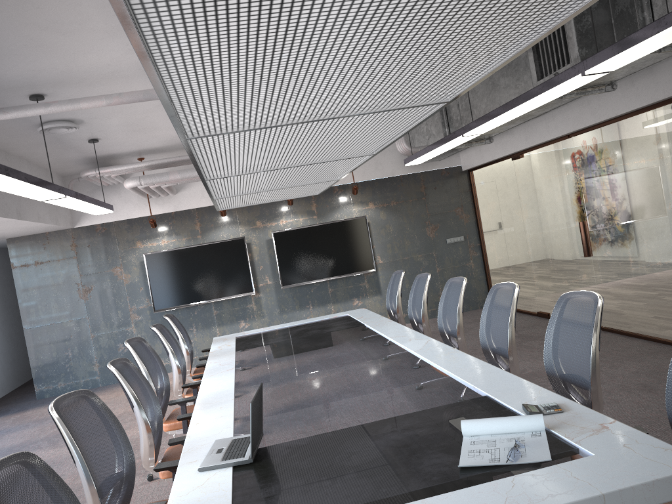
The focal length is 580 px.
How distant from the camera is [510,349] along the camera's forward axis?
3986 mm

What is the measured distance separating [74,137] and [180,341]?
266 centimetres

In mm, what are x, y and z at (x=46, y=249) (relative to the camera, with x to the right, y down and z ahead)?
(-4509, -36, 9057)

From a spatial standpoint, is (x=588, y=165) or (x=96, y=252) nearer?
(x=588, y=165)

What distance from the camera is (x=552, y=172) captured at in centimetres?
763

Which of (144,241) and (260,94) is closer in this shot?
(260,94)

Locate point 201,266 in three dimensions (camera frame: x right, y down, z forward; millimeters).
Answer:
(-2162, 226, 9328)

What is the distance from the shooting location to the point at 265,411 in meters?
3.52

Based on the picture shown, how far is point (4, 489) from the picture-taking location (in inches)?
72.6

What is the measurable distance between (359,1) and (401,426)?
80.0 inches

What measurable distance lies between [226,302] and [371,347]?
201 inches

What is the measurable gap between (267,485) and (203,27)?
1.81 m

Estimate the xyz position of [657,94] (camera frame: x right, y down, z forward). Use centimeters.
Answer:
(301, -147, 544)

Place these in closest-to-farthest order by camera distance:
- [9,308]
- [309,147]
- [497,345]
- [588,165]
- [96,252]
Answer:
[309,147] < [497,345] < [588,165] < [96,252] < [9,308]

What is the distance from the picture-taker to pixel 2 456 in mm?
6253

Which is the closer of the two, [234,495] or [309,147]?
[234,495]

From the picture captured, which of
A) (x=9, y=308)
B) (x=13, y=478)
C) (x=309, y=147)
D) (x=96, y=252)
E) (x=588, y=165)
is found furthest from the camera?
(x=9, y=308)

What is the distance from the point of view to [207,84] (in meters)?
2.00

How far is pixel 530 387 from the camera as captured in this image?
309cm

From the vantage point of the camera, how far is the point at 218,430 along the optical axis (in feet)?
10.8

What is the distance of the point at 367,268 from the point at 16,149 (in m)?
5.40

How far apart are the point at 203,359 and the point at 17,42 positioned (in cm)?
366

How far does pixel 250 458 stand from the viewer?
8.88ft
